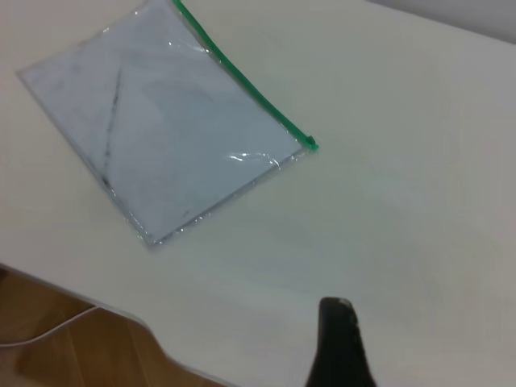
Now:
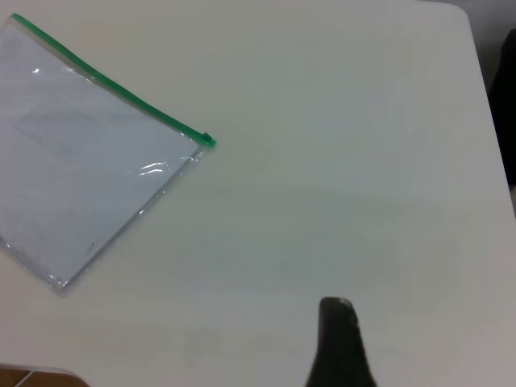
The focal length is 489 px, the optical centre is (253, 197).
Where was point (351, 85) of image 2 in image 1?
[466, 123]
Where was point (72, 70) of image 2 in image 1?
[203, 50]
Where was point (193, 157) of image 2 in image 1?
[293, 156]
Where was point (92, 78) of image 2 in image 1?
[219, 62]
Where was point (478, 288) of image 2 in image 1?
out of view
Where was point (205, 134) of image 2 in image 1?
[310, 137]
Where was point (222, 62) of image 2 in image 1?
[342, 73]
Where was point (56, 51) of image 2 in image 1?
[193, 29]
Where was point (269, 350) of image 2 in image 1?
hidden
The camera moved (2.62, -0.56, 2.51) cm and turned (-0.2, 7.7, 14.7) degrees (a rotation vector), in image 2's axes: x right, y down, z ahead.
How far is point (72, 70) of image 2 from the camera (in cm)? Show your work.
In image 1: (203, 50)
Lens distortion: small
Corrected for the turn = (203, 50) rotated by (0.2, -7.7, -14.7) degrees = (98, 71)
Parallax in x = 98 − 72 = 26 px
Pixels from centre = 98 − 253 = -155 px
Depth = (focal length × move right − pixels from centre × move ahead) ÷ parallax = (489 × 2.62 − (-155) × 2.51) ÷ 26 = (1281.18 − (-389.05)) ÷ 26 = 1670.23 ÷ 26 = 64.2 cm
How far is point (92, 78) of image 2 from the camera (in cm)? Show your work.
In image 1: (219, 62)
Lens distortion: small
Corrected for the turn = (219, 62) rotated by (0.2, -7.7, -14.7) degrees = (118, 79)
Parallax in x = 118 − 92 = 26 px
Pixels from centre = 118 − 253 = -135 px
Depth = (focal length × move right − pixels from centre × move ahead) ÷ parallax = (489 × 2.62 − (-135) × 2.51) ÷ 26 = (1281.18 − (-338.85)) ÷ 26 = 1620.03 ÷ 26 = 62.3 cm
